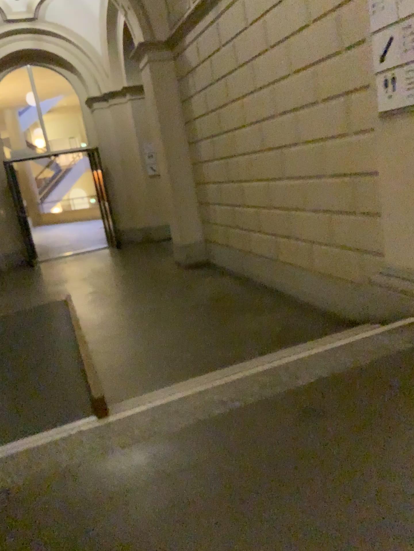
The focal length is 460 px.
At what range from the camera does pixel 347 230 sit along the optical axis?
3533 millimetres

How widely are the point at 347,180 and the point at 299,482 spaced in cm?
241

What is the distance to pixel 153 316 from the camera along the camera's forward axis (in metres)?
4.77

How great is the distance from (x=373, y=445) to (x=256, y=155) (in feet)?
11.5

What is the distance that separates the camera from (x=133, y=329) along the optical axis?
4.47 metres

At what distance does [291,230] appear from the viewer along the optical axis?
439 centimetres

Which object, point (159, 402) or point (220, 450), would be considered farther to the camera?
point (159, 402)

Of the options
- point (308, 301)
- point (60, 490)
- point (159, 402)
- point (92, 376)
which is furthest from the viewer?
point (308, 301)

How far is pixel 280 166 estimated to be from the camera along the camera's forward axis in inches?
168

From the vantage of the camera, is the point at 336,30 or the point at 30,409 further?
the point at 336,30

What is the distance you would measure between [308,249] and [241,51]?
6.61 feet

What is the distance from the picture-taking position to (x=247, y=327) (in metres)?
4.07

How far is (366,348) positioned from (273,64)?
2.66m

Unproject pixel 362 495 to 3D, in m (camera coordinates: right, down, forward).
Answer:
(0.48, 0.70, 1.44)

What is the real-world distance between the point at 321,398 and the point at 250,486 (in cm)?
60

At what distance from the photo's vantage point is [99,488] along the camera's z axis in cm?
167

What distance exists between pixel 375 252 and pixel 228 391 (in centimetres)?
166

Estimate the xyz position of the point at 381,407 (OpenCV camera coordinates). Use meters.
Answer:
(0.71, 0.56, 1.87)

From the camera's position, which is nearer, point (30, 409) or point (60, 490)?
point (60, 490)

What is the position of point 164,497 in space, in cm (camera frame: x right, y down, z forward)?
(-14, 77, 157)

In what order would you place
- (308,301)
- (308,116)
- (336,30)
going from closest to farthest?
(336,30) → (308,116) → (308,301)

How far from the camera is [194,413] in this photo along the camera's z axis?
81.1 inches

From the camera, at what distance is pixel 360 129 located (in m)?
3.09
